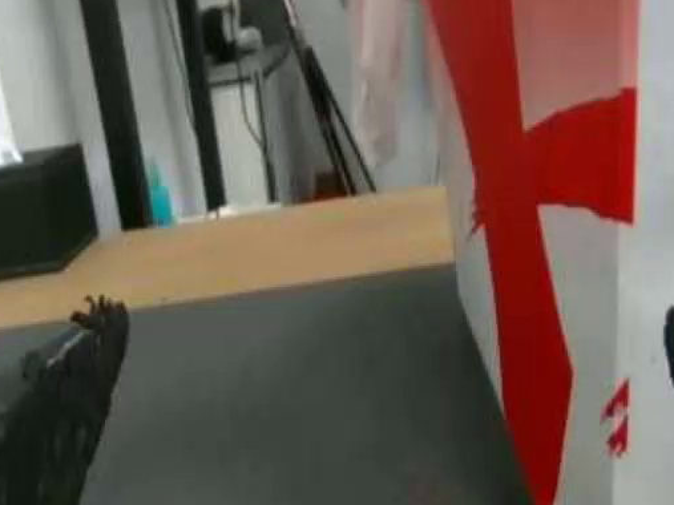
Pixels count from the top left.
Question: Estimate the distance between the camera and the point at column 570, row 128.
A: 63.8 centimeters
B: 12.6 centimeters
C: 37.2 centimeters
D: 21.7 centimeters
Answer: D

Question: From where this photo was taken, how far away is the point at column 305, row 4?
A: 530.6 centimeters
B: 275.8 centimeters
C: 143.3 centimeters
Answer: B

Question: In this picture, how far from the camera is the point at column 45, row 36?
A: 233.3 centimeters
B: 148.5 centimeters
C: 366.6 centimeters
D: 94.6 centimeters
Answer: D

Question: distance camera the point at column 69, row 120
A: 100.4 centimeters
B: 35.7 centimeters
C: 59.9 centimeters
D: 168.3 centimeters
Answer: A

Question: Could you tell me how far apart the point at column 217, row 303 and the point at column 230, row 314 really are?
A: 2.1 centimeters
B: 3.4 centimeters
Answer: B

Question: I want to know how far the point at column 217, row 303 is from the camera.
A: 30.4 centimeters
B: 59.2 centimeters
Answer: B

Question: Distance of the point at column 230, row 314 from the lens?
A: 91.4 centimeters
B: 240.1 centimeters
C: 148.1 centimeters
D: 56.4 centimeters
Answer: D

